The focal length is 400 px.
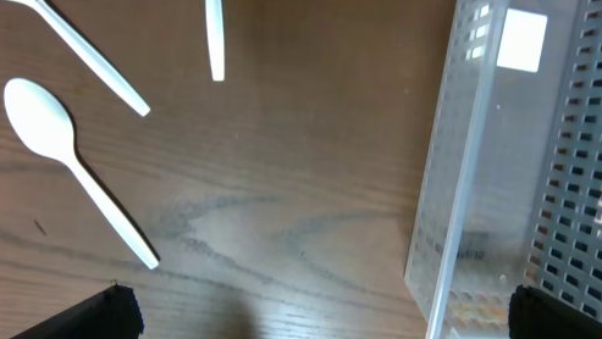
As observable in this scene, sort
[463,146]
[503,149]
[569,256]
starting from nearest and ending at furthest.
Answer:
[463,146] < [569,256] < [503,149]

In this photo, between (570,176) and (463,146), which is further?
(570,176)

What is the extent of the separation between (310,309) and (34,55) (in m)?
0.283

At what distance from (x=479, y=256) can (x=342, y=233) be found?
123 millimetres

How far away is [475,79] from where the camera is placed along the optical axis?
0.245 m

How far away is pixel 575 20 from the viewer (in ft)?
1.022

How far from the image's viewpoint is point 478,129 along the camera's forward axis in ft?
0.758

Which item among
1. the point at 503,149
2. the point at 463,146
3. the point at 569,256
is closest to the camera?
the point at 463,146

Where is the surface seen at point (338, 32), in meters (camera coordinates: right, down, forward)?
(0.029, -0.105, 0.301)

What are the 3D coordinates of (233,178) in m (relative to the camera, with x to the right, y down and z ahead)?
(-0.052, 0.007, 0.311)

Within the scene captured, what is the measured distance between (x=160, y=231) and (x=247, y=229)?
0.067 m

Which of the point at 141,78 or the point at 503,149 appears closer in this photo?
the point at 141,78

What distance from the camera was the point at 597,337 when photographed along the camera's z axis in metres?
0.065

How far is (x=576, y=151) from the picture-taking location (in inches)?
11.66

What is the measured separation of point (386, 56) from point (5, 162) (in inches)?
11.57

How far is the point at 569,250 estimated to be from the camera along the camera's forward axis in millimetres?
290

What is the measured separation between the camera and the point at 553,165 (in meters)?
0.318

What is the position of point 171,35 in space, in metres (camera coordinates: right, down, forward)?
(-0.094, -0.097, 0.292)

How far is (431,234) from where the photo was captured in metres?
0.283

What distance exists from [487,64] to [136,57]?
0.239 m

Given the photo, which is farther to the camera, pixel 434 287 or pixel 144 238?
pixel 144 238

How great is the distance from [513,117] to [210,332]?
307 millimetres

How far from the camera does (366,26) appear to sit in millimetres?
302
